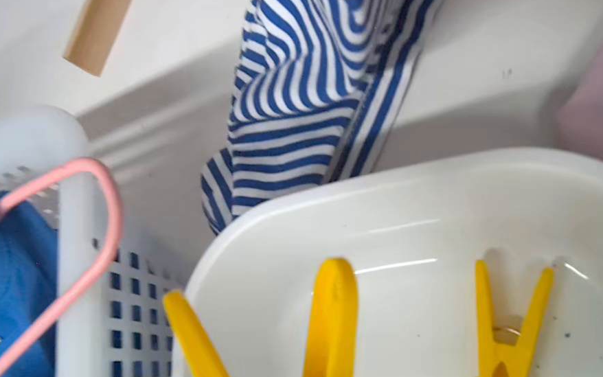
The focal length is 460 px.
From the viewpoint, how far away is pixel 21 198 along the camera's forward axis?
15.6cm

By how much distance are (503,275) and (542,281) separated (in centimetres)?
1.4

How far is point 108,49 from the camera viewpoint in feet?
1.123

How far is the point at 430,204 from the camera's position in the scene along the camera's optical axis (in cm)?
15.8

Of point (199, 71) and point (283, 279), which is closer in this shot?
point (283, 279)

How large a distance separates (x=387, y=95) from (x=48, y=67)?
0.294m

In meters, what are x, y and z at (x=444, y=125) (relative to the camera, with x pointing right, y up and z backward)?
(0.064, 0.026, -0.212)

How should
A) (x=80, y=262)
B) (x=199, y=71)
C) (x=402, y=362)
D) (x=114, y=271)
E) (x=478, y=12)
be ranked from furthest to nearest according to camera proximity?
(x=199, y=71) → (x=478, y=12) → (x=402, y=362) → (x=114, y=271) → (x=80, y=262)

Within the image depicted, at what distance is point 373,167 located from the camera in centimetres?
22.3

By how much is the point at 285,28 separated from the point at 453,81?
79 millimetres

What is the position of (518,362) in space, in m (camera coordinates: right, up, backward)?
(0.078, -0.058, -0.163)

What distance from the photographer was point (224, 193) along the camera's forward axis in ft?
0.768

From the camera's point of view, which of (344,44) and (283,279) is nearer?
(344,44)

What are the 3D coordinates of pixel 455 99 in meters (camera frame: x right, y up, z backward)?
(0.069, 0.036, -0.213)

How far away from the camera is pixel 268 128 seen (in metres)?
0.219

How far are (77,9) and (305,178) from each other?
10.89 inches

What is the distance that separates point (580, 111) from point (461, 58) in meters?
0.062

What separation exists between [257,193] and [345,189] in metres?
0.071

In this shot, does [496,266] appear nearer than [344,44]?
No

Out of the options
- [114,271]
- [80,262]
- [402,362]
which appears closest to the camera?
[80,262]

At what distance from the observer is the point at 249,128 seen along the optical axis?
223mm

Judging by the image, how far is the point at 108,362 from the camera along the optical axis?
141 mm

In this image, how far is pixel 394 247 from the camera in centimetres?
19.3
